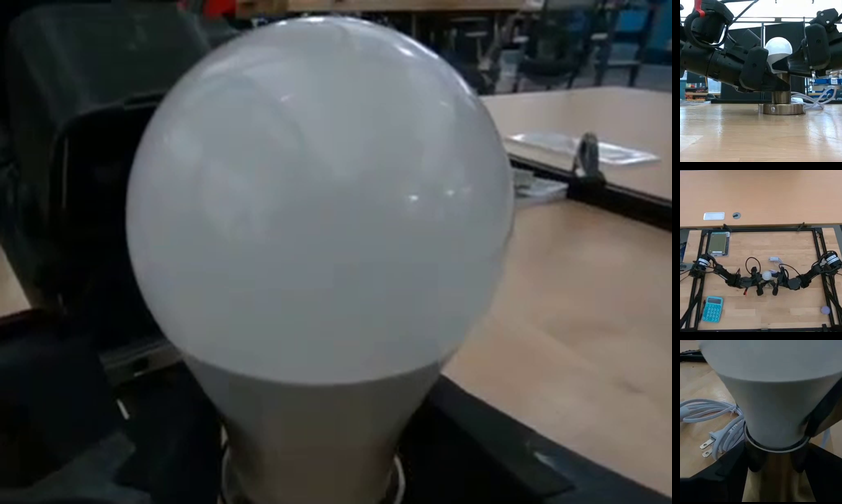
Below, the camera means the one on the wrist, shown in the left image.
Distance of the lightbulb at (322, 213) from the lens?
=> Approximately 5.9 cm.
